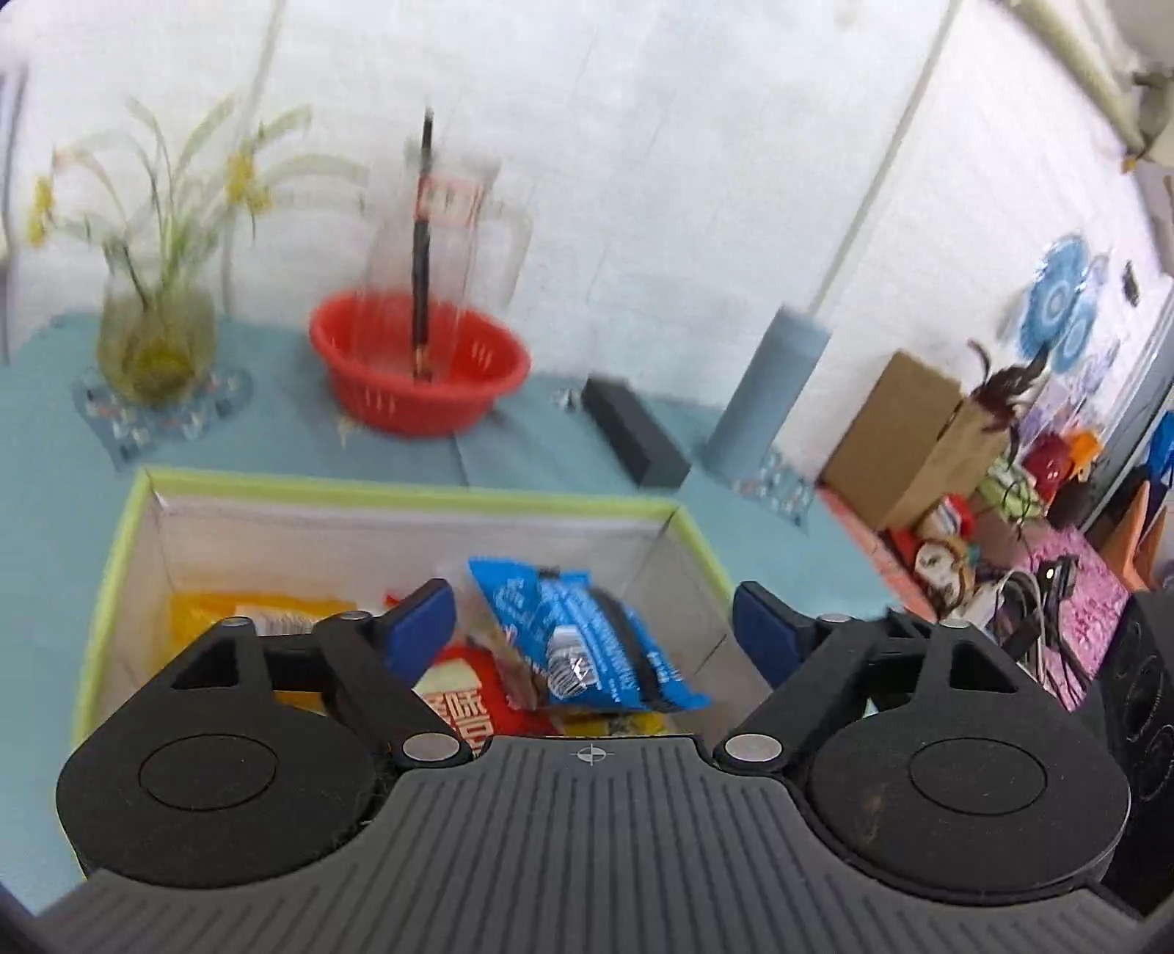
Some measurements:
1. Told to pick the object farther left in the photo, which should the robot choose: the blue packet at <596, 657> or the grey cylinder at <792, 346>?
The blue packet.
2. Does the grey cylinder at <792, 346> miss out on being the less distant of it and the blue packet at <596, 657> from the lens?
Yes.
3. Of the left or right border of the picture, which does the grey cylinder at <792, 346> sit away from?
Left.
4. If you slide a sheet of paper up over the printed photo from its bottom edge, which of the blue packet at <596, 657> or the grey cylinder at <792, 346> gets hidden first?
The blue packet.
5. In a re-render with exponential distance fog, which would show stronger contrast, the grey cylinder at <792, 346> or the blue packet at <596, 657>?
The blue packet.
